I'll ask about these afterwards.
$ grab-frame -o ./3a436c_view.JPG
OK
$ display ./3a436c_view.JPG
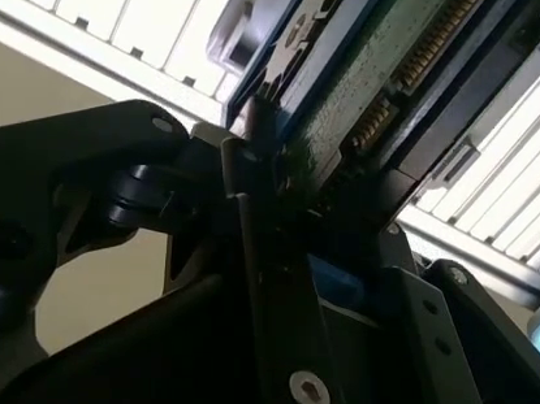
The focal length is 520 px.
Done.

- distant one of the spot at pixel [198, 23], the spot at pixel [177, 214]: spot at pixel [198, 23]
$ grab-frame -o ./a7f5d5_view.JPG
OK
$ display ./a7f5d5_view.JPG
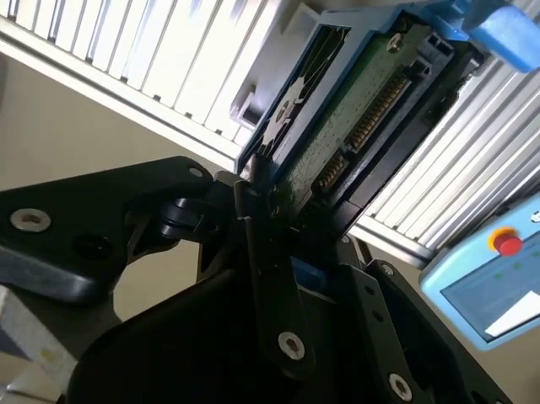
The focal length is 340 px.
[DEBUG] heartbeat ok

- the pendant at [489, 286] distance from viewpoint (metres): 0.48
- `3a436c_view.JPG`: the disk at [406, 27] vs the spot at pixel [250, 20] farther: spot at pixel [250, 20]
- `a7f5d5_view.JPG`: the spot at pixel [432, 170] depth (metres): 0.42
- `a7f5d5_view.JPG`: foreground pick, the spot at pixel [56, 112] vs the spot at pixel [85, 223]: spot at pixel [85, 223]
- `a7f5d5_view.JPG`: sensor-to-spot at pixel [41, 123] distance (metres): 1.24
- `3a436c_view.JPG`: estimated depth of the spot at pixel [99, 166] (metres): 0.10
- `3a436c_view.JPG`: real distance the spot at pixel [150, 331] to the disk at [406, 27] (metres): 0.08
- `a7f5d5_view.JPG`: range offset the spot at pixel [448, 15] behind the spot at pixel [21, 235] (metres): 0.03
